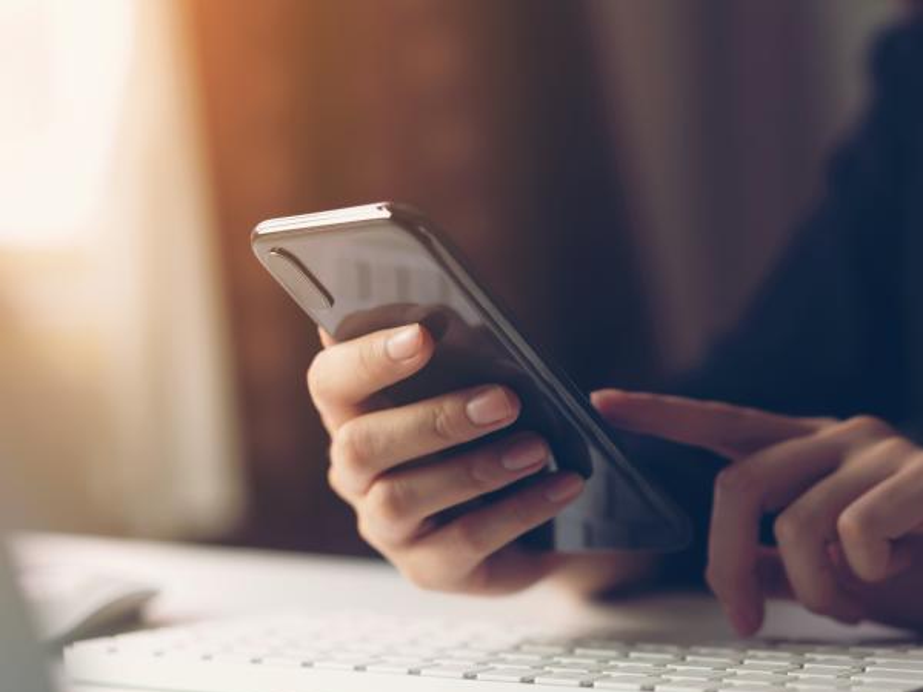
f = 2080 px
the smartphone size along longest axis - 6 inches.
lens-to-smartphone distance - 25 inches.
